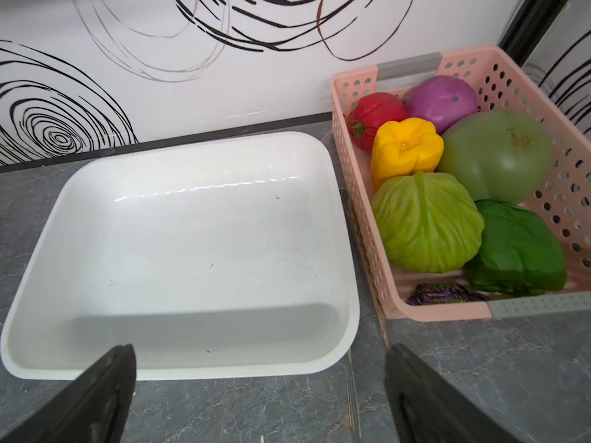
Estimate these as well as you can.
Prompt: Straight-line distance, gripper fingertips to the pink perforated basket near x=438, y=308, in cm? No need to be exact. Tell me briefly.
Response: The distance separating the pink perforated basket near x=438, y=308 from the fingertips is 17 cm.

